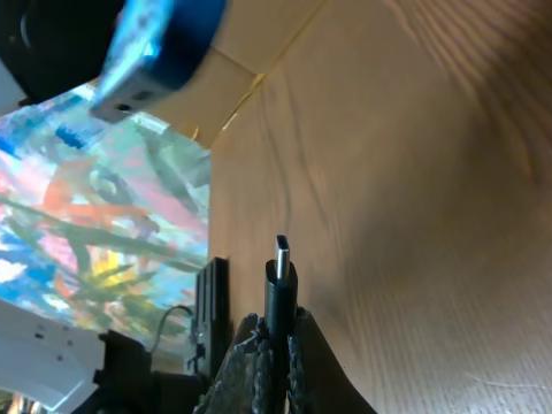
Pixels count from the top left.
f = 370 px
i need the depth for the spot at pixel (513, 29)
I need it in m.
About 0.319 m

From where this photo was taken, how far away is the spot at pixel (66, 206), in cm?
About 94.3 cm

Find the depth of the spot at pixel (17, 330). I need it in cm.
About 31.2 cm

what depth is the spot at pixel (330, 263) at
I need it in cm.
About 39.0 cm

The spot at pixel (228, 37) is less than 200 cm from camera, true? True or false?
True

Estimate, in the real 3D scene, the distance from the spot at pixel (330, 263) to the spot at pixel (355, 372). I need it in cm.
About 11.0 cm

